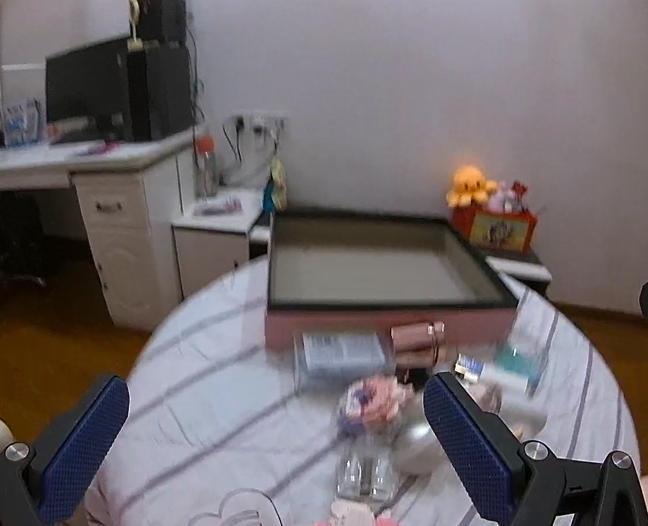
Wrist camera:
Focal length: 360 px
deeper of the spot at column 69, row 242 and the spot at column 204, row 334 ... spot at column 69, row 242
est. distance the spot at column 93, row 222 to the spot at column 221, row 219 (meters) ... 0.48
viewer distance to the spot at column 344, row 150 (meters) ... 1.44
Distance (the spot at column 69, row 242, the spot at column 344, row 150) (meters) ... 1.74
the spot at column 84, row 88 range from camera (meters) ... 1.18
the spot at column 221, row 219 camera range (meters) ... 1.27
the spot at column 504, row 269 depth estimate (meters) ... 1.20
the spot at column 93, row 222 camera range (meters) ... 1.08
